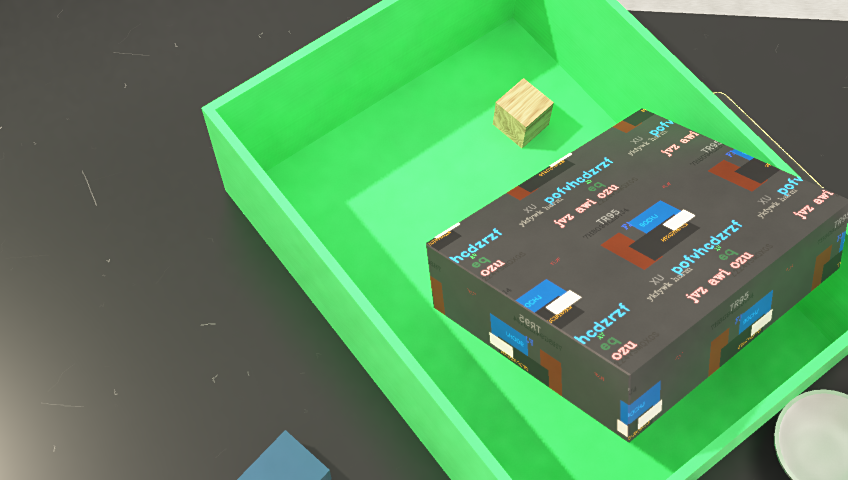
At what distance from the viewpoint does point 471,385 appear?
0.82 m

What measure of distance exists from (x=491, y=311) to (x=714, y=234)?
15.1 centimetres

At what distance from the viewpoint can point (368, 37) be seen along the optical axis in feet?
2.76

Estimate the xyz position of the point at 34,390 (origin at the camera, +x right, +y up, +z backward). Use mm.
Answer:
(-285, -110, -814)

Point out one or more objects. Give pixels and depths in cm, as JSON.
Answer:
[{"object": "box", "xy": [636, 266], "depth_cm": 69.2}]

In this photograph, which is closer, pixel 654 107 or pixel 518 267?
pixel 518 267

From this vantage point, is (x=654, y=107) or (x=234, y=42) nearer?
(x=654, y=107)

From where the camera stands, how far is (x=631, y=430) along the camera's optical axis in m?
0.65

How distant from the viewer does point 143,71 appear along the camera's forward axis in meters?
0.94

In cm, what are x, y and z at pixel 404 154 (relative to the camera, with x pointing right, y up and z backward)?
(-1.6, 7.0, -90.6)

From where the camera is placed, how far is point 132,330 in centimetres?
83.6

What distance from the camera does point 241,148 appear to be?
769 mm

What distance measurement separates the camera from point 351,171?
2.945ft

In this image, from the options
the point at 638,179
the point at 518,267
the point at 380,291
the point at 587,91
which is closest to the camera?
the point at 518,267

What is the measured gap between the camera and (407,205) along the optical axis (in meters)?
0.89

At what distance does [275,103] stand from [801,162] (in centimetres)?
43.1

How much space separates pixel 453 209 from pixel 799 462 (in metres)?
0.32

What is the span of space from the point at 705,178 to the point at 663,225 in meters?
0.06
